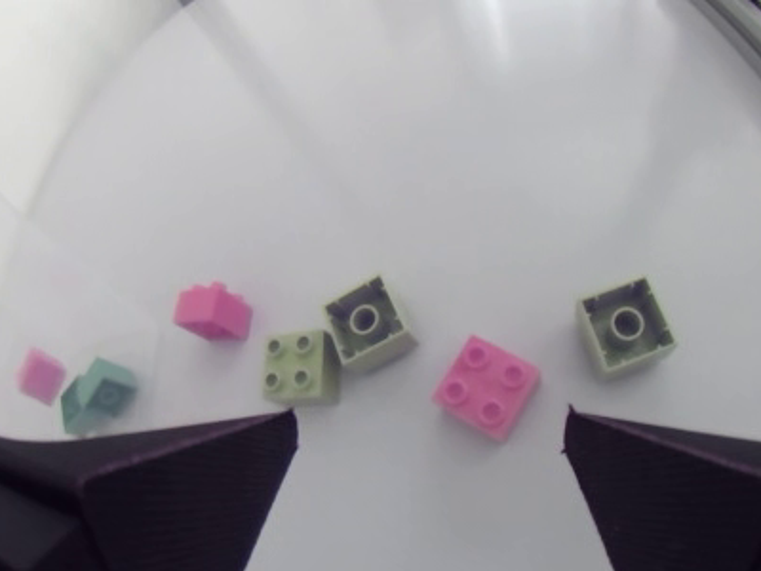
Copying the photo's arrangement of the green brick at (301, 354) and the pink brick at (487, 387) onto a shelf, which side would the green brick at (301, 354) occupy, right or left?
left

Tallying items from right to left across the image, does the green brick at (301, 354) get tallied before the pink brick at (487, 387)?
no

